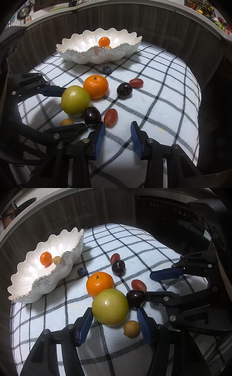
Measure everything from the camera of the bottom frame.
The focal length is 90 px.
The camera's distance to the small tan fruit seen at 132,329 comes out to 9.5 cm.
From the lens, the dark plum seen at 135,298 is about 11.3 cm away.
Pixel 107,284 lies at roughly 13.1 cm from the camera.
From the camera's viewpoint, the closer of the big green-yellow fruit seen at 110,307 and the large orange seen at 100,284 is the big green-yellow fruit.
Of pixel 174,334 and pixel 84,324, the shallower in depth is pixel 174,334.
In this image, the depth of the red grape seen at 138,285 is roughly 13.7 cm.
